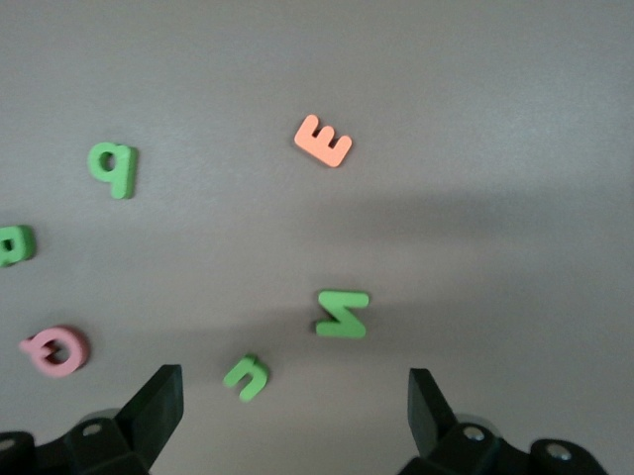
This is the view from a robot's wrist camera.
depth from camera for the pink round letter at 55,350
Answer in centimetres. 25.0 cm
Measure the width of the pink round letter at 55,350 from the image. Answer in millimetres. 35 mm
